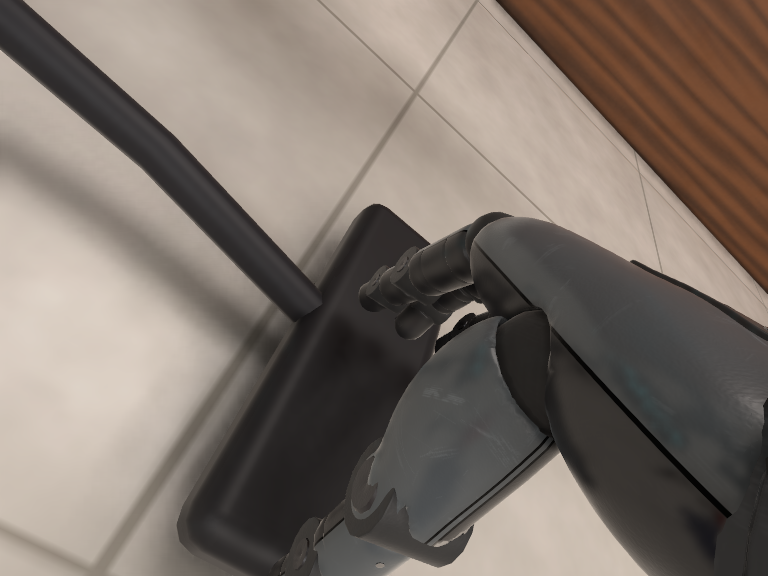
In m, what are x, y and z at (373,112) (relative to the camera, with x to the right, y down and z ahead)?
(-0.010, -0.171, 0.440)

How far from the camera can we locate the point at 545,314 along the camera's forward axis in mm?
88

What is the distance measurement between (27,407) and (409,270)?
0.522 feet

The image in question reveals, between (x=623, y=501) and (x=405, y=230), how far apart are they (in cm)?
24.7

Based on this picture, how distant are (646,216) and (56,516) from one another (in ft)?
3.12

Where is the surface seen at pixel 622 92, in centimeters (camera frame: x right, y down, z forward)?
(52.0, -42.6, 98.7)

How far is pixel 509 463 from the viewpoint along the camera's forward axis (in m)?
0.08

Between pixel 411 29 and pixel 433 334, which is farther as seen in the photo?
pixel 411 29

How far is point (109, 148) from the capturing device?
0.828 feet

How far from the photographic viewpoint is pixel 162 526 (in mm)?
186

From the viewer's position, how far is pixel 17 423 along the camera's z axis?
0.17 metres

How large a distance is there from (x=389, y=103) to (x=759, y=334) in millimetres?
449

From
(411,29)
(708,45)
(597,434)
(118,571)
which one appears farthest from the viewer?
(708,45)

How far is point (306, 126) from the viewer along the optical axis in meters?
0.37

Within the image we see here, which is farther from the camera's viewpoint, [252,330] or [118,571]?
[252,330]

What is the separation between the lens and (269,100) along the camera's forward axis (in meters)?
0.35

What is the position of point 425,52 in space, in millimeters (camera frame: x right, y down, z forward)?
(54, -307, 590)

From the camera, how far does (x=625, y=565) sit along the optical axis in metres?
0.35

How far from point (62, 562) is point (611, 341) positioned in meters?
0.20

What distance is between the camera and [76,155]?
0.784 feet

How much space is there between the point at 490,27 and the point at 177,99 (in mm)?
718

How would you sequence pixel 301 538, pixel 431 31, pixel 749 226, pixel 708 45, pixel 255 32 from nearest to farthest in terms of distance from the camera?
pixel 301 538 → pixel 255 32 → pixel 431 31 → pixel 708 45 → pixel 749 226
